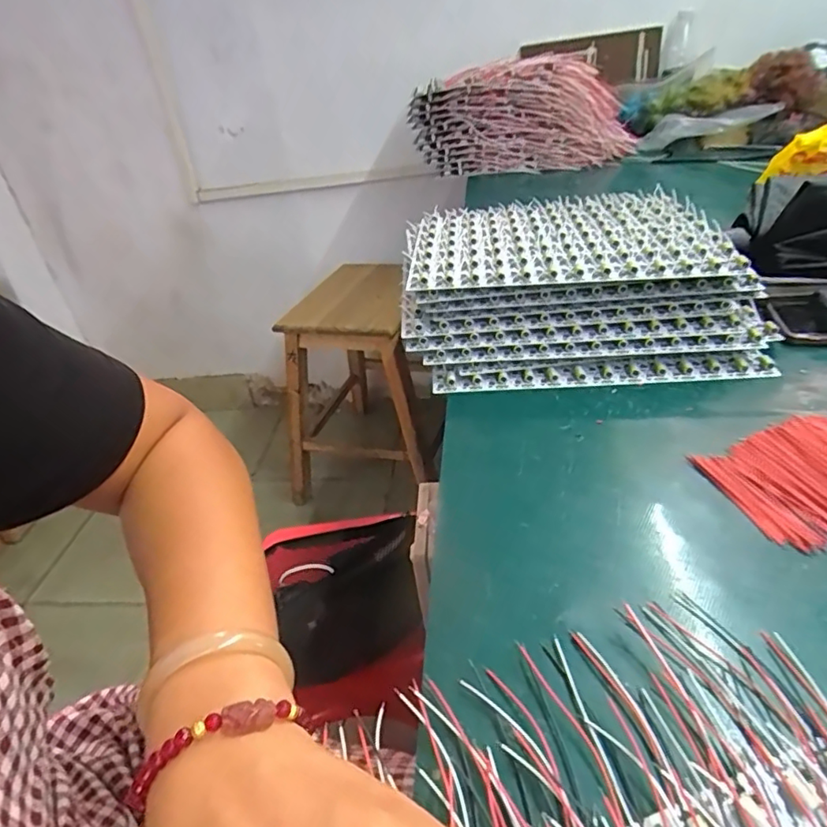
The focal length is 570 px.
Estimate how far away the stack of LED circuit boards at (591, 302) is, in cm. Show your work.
Edges: (403, 307), (764, 287)
Actual span ~ 37.7 cm
Span in pixels = sqrt((764 - 403)**2 + (307 - 287)**2) = 362 px
Distance from the camera = focal length * actual span / span in pixels = 570 * 37.7 / 362 = 59.4 cm
